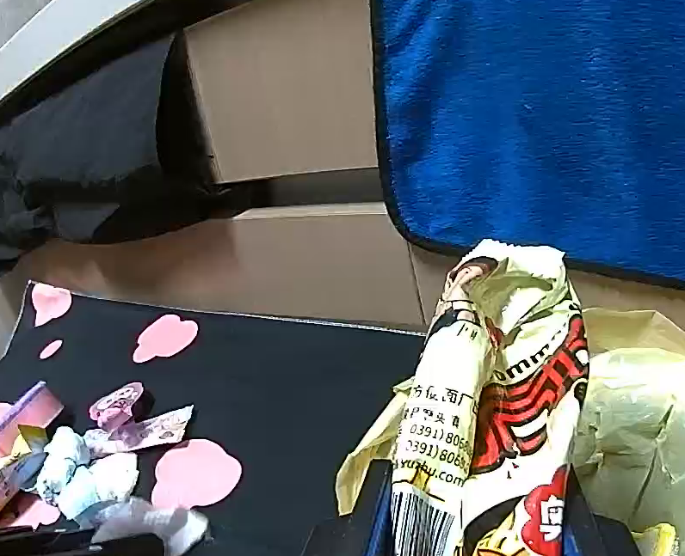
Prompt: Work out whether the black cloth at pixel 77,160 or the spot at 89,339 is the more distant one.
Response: The spot at 89,339.

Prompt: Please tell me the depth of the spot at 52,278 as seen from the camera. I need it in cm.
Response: 68 centimetres.

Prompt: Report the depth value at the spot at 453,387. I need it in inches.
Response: 4 inches.

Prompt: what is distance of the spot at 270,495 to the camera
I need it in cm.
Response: 28 centimetres.

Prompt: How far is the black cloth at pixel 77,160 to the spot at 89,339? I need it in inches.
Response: 8 inches.

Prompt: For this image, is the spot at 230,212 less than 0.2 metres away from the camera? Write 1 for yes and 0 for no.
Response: 0

